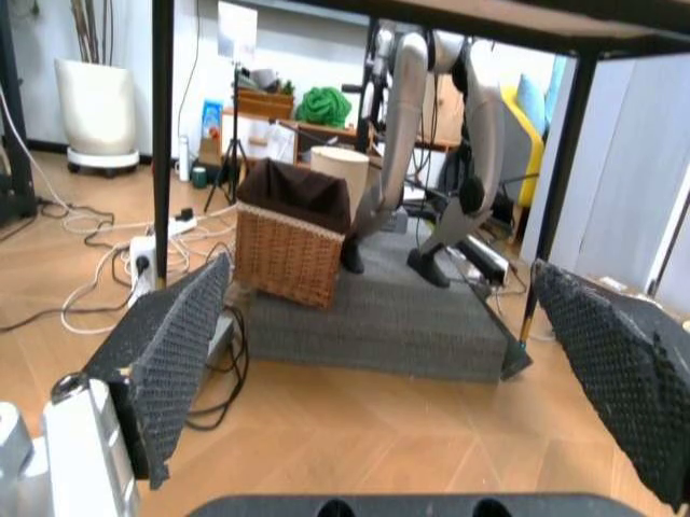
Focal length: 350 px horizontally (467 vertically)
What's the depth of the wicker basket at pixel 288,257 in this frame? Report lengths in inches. Somewhere near 38.9 in.
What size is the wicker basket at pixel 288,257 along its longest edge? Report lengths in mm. About 288 mm.
